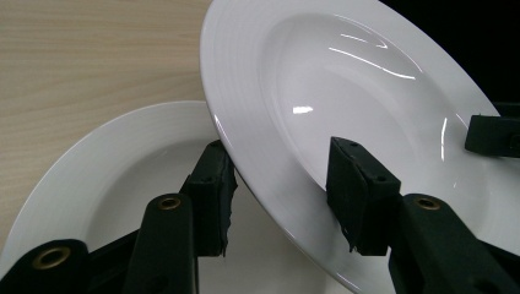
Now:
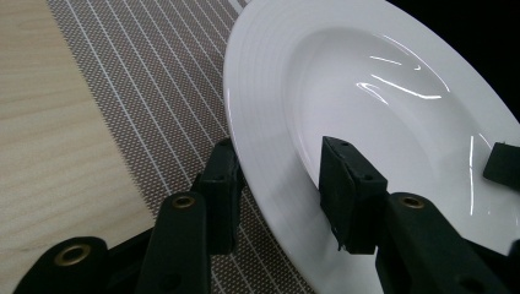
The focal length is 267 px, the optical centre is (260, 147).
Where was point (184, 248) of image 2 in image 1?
on the gripper
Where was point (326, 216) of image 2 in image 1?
on the gripper
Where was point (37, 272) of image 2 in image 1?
on the gripper
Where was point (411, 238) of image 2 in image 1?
on the gripper
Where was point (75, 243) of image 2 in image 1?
on the gripper
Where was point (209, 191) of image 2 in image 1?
on the gripper
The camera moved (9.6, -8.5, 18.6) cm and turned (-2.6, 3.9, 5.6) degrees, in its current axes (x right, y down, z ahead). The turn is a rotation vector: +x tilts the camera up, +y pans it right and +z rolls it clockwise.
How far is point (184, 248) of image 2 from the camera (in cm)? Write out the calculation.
Same point in image 1: it moves with the camera, so can't triangulate
Depth ≈ 5.5 cm
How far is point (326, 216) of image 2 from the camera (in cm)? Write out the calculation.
Same point in image 1: it moves with the camera, so can't triangulate
Depth ≈ 9.1 cm
